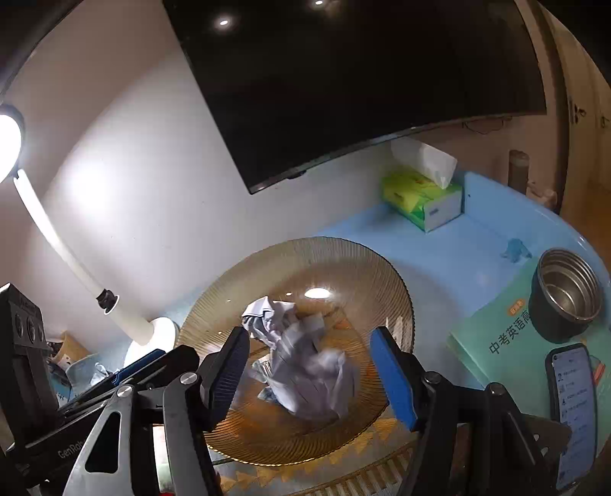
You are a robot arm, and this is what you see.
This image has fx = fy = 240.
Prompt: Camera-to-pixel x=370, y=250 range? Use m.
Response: 0.257

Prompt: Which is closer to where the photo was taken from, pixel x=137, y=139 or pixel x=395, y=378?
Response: pixel x=395, y=378

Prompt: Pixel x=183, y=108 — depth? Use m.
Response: 0.259

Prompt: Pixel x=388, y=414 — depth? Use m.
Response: 0.188

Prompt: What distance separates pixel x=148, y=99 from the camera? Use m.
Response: 0.226

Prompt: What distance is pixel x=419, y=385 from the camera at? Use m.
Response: 0.071

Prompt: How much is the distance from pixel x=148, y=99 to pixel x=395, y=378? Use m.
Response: 0.438

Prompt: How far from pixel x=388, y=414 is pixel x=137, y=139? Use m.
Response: 0.495

